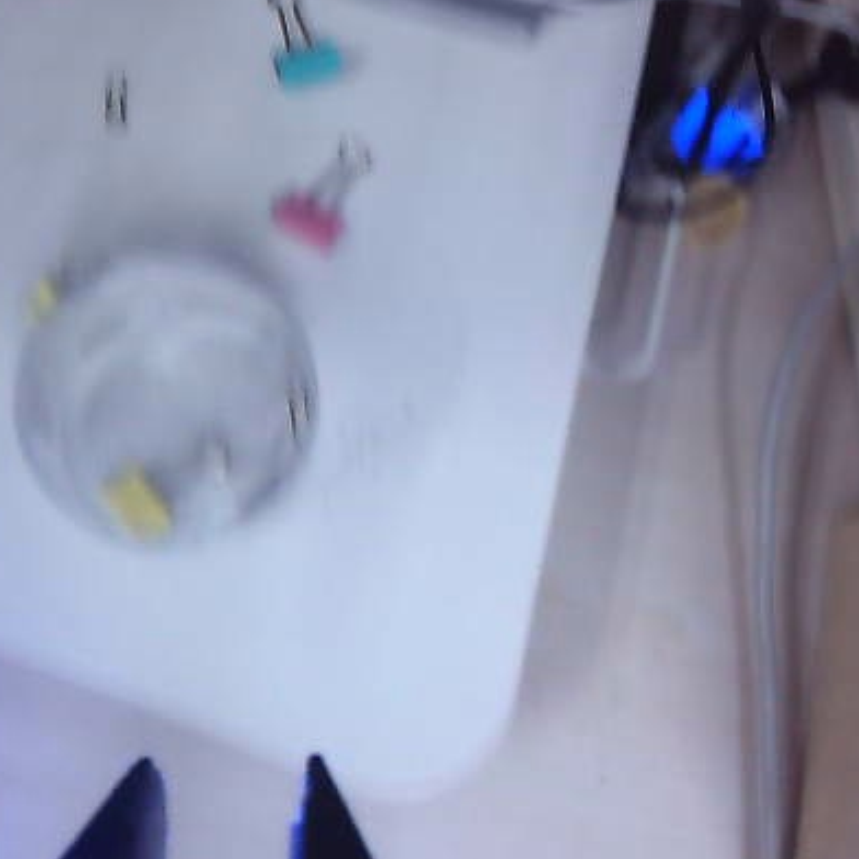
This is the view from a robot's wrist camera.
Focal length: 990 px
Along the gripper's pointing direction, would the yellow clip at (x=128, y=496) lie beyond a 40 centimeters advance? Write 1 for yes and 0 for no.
0

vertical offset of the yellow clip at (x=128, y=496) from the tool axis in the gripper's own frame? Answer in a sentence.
The TCP, moving up or down in the end effector's frame to center on the yellow clip at (x=128, y=496), needs to go 15.2 centimeters down.

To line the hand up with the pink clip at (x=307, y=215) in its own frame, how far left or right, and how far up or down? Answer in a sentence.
In the end effector's frame, pointing the fingers straight at the pink clip at (x=307, y=215) calls for a shift of 0.7 centimeters left and 6.9 centimeters down.

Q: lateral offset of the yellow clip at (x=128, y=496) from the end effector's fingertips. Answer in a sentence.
Taken left-right from the claw, the yellow clip at (x=128, y=496) is located 7.4 centimeters left.

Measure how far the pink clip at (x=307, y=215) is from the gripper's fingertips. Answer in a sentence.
The distance separating the pink clip at (x=307, y=215) from the fingertips is 31.8 centimeters.

